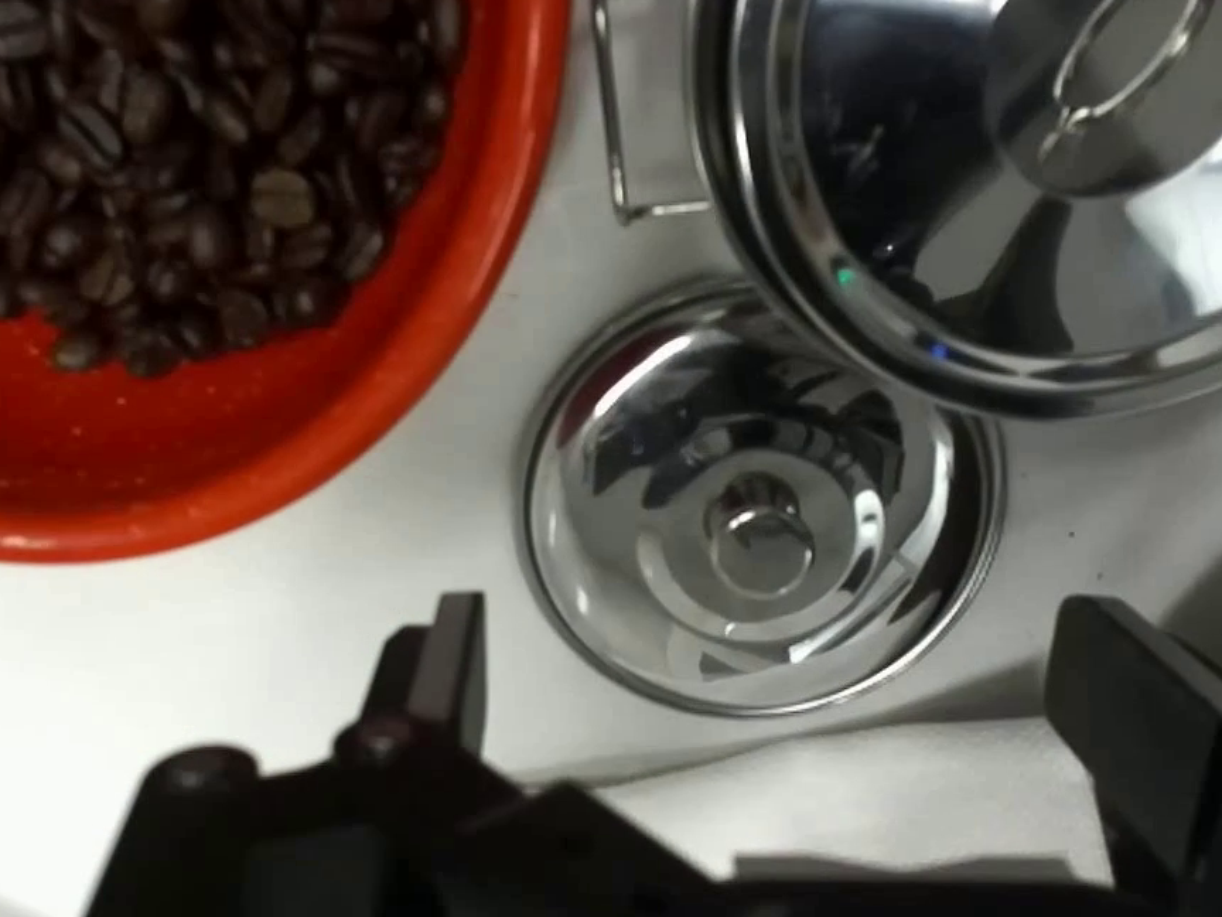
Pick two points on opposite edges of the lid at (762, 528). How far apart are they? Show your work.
Actual size ≈ 8.7 cm
Opposite edges: (547, 400), (939, 634)
Size in pixels = √((939 − 547)² + (634 − 400)²) = 457 px
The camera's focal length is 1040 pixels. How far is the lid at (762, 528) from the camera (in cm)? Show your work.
Depth = focal length × actual size ÷ size in pixels = 1040 × 8.7 ÷ 457 = 19.8 cm
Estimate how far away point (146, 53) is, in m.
0.161
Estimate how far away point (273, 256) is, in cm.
16.9
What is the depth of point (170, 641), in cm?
22.1
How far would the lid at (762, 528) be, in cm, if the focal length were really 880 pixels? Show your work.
Depth = focal length × actual size ÷ size in pixels = 880 × 8.7 ÷ 457 = 16.8 cm
